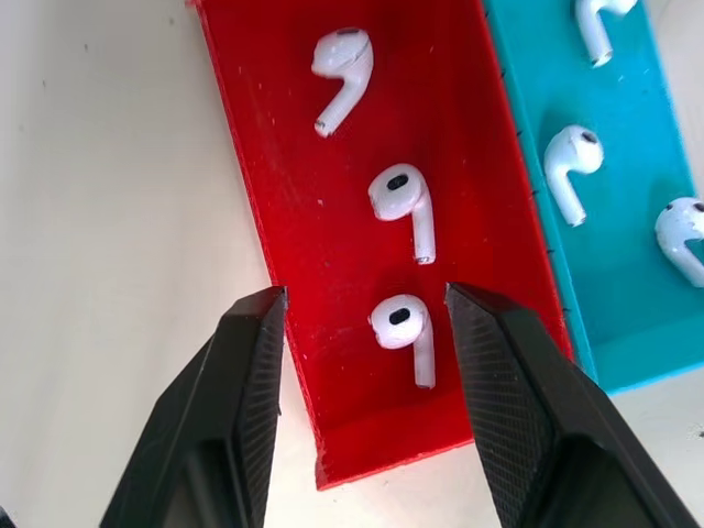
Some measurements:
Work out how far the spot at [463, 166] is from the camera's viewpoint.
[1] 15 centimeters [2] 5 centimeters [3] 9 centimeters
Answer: 1
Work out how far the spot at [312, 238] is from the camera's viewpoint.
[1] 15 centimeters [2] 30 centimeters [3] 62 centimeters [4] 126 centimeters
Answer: 1
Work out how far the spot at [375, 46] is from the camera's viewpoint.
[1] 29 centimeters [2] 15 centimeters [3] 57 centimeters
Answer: 2
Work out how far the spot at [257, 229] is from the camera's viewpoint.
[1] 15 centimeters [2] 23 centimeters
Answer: 1
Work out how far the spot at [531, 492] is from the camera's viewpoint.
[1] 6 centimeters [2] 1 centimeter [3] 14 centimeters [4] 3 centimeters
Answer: 1
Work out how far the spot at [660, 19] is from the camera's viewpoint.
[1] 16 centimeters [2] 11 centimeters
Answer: 1
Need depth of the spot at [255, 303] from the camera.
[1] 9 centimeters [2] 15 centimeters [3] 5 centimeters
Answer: 1
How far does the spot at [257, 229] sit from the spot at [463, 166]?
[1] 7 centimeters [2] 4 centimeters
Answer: 1
